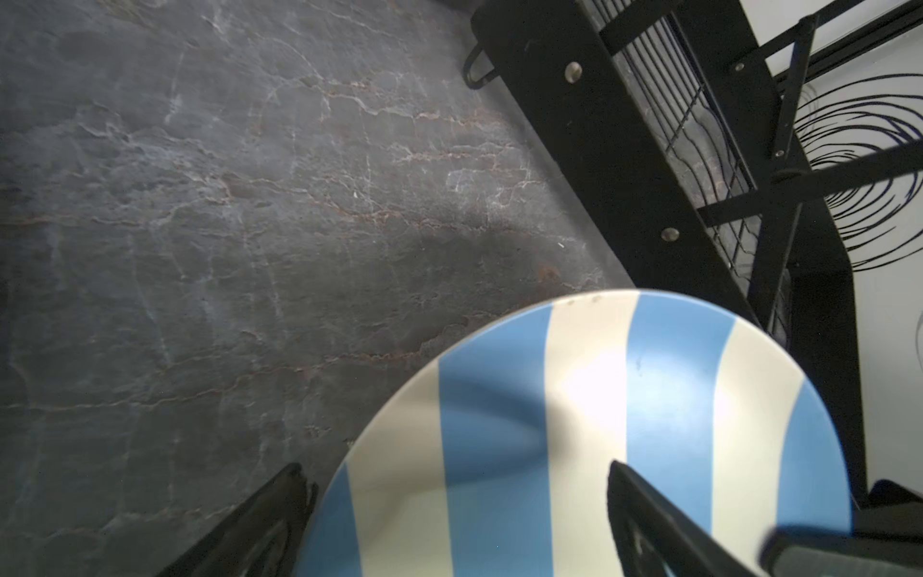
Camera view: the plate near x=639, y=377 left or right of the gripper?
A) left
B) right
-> B
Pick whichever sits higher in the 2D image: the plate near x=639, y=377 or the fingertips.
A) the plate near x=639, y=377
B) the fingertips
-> A
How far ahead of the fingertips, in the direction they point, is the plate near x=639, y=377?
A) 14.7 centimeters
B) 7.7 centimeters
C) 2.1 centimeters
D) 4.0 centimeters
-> C
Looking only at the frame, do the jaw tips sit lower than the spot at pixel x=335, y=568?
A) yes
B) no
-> B
